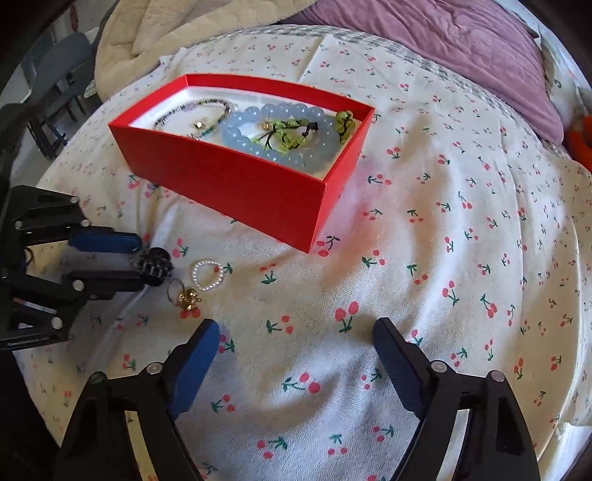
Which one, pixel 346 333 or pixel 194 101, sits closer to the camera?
pixel 346 333

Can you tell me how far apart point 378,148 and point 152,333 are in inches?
8.65

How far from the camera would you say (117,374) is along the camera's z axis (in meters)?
0.095

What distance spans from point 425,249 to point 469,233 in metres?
0.054

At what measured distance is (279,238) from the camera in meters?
0.132

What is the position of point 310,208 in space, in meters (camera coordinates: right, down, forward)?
(0.006, -0.022, 0.098)

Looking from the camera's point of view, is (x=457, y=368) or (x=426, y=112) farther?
(x=426, y=112)

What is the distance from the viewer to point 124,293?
0.391 ft

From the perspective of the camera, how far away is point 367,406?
0.311ft

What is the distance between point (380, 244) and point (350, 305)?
0.042m

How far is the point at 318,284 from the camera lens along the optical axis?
0.119m

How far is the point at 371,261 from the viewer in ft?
0.402

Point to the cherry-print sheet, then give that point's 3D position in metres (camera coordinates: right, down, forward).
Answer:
(462, 259), at (0.114, -0.001, 0.127)

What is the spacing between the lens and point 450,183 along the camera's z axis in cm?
14.6

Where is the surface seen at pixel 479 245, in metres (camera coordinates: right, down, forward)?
(0.138, -0.011, 0.132)

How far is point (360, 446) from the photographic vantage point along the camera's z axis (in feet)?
0.272

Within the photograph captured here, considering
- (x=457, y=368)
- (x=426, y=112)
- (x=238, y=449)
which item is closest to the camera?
(x=238, y=449)
